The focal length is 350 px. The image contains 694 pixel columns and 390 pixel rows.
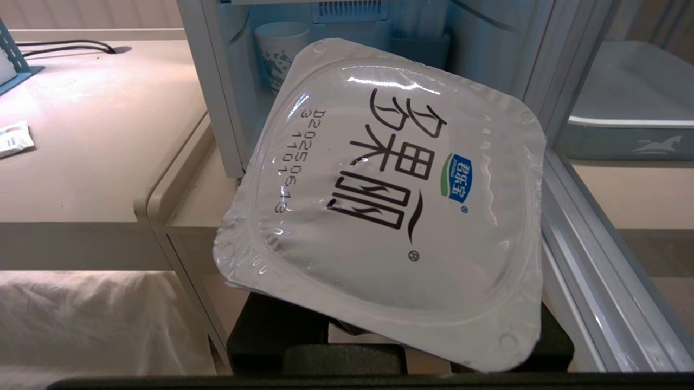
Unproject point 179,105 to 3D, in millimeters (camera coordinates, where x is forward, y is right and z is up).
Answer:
(629, -299, 162)

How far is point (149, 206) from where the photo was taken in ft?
1.30

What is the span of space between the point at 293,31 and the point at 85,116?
15.76 inches

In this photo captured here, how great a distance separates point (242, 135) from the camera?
15.83 inches

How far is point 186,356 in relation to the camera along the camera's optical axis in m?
0.72

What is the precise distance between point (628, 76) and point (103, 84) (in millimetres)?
1050

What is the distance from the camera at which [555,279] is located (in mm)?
284

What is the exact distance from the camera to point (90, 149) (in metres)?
0.52

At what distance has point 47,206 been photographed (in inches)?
16.75

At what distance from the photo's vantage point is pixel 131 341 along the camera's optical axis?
730mm

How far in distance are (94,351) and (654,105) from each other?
1.19m

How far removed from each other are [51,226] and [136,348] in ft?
1.44

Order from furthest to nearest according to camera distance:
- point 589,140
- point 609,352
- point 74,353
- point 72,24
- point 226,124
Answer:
point 72,24
point 74,353
point 589,140
point 226,124
point 609,352

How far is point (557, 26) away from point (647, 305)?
0.795 ft

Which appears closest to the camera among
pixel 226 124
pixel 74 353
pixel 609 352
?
pixel 609 352

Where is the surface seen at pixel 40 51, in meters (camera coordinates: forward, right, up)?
(0.836, -0.724, 0.343)

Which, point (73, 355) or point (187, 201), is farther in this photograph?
point (73, 355)

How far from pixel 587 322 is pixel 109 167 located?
565mm

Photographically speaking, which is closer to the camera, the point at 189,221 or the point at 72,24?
the point at 189,221

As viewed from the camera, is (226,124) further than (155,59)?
No

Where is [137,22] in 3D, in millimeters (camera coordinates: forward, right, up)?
(919, -547, 455)

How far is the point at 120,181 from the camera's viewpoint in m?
0.46

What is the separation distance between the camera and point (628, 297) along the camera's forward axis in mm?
246
